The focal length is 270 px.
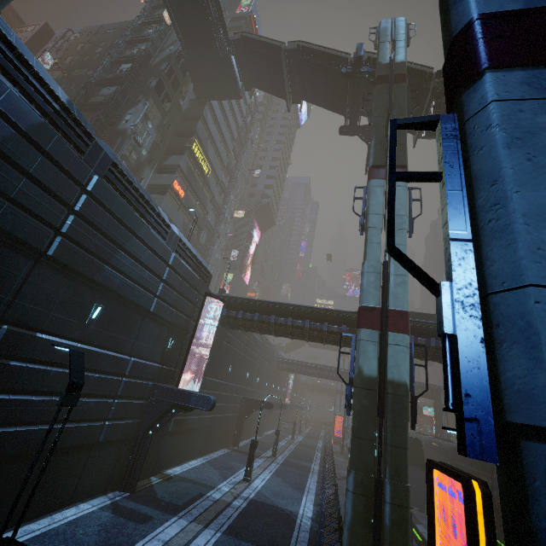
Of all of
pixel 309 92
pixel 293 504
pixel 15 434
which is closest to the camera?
pixel 15 434

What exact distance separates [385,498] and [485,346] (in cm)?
1091

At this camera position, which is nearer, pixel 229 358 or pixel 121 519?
pixel 121 519

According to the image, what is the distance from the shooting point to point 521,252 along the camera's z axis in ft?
6.64

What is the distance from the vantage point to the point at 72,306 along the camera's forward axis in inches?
407

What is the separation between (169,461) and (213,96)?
37975mm

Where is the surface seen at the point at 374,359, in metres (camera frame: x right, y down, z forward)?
(4.39, 3.73, 11.76)

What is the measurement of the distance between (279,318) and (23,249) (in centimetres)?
1559

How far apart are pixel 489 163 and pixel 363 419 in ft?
36.0

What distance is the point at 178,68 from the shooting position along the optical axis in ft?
104

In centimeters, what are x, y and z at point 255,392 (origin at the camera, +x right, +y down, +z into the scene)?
(-233, 1597, 3638)

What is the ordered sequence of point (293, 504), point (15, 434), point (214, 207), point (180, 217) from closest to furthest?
point (15, 434)
point (293, 504)
point (180, 217)
point (214, 207)

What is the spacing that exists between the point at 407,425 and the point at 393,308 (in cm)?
473

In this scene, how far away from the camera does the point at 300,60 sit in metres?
26.5

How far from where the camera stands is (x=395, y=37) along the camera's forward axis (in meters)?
21.8

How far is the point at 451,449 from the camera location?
89.2ft

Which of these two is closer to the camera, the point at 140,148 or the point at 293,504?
the point at 293,504

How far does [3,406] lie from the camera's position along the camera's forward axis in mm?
8273

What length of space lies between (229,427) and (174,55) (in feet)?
136

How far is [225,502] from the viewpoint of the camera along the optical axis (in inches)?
576

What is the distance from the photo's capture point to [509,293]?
2.00 meters

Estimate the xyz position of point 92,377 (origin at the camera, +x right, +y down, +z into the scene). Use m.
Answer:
(-7.44, 4.31, 11.25)

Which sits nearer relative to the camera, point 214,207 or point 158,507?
point 158,507
